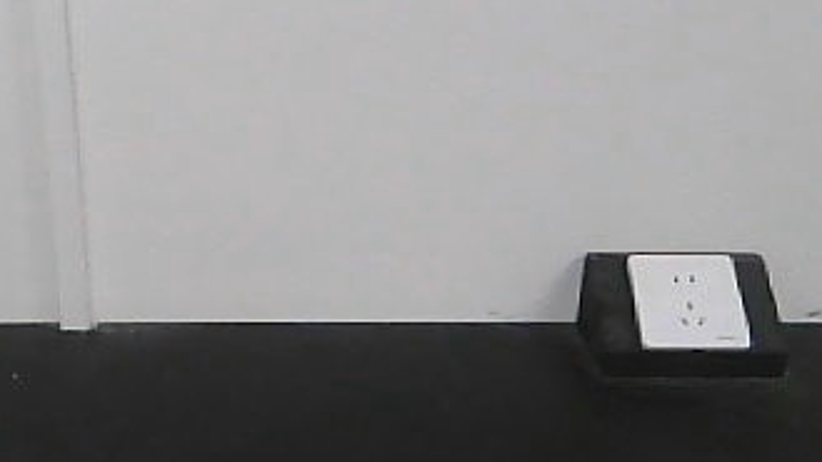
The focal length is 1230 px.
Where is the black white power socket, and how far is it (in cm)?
(638, 313), 99.0 cm
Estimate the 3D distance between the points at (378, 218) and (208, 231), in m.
0.143
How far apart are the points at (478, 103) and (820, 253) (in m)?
0.332
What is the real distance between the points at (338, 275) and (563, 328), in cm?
19.8
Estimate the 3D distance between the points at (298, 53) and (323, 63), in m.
0.021
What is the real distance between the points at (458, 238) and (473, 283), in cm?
4.4
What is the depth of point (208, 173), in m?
1.011
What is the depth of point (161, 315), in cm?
106.8
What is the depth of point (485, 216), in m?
1.027
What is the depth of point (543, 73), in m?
0.972
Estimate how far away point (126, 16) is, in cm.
95.8
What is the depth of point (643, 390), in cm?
97.0
